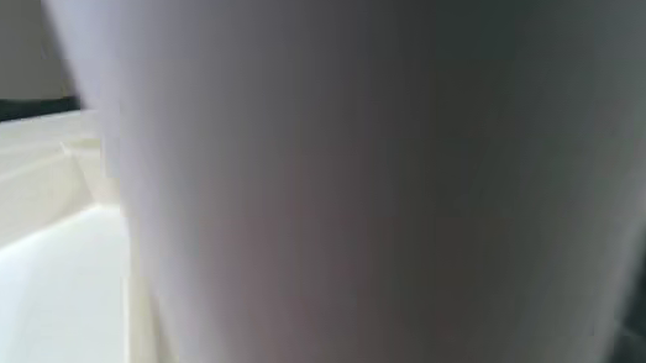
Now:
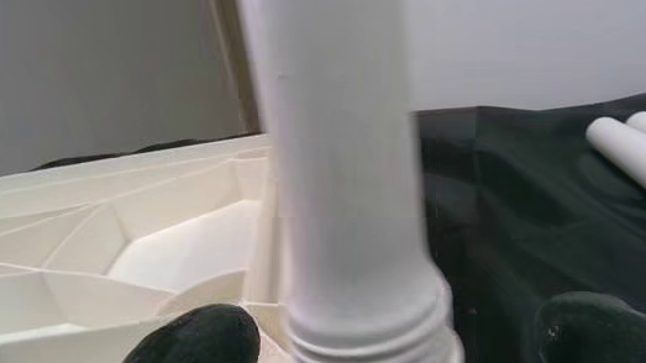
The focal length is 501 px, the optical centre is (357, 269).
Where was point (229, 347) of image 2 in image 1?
on the gripper
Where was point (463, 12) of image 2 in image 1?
out of view
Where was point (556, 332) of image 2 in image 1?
on the gripper
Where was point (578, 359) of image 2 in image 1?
on the gripper
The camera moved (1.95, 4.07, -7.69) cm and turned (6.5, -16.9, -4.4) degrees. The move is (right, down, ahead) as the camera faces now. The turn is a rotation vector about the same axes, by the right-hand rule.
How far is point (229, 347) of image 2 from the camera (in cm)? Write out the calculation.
Same point in image 1: it moves with the camera, so can't triangulate
Depth ≈ 8.6 cm
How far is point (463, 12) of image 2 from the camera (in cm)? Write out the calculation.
Same point in image 1: out of view, so can't triangulate
Depth ≈ 45.0 cm
